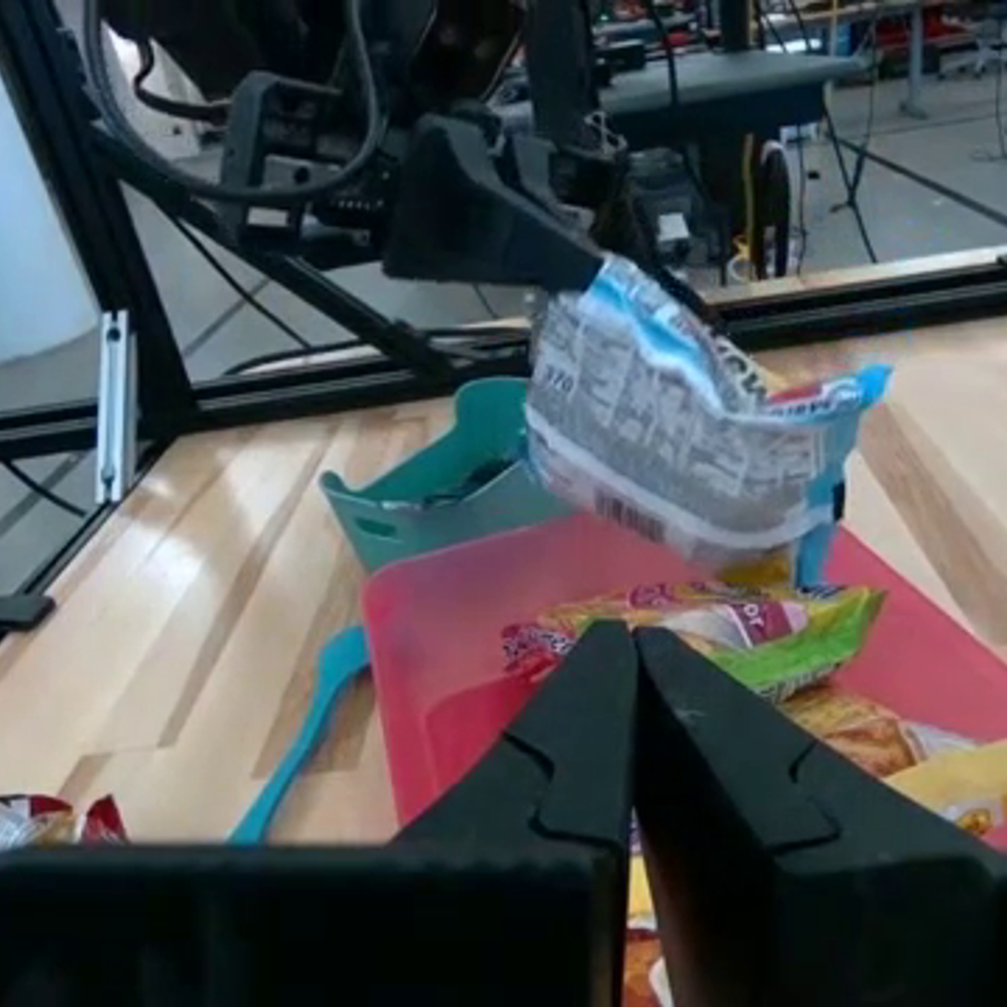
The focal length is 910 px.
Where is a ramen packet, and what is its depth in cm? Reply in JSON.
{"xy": [689, 446], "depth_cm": 29.6}
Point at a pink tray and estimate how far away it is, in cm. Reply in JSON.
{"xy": [440, 602], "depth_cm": 38.4}
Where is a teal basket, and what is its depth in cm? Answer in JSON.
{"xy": [401, 527], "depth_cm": 44.8}
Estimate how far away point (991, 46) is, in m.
5.853
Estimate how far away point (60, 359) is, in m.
3.969
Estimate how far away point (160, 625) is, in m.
0.496
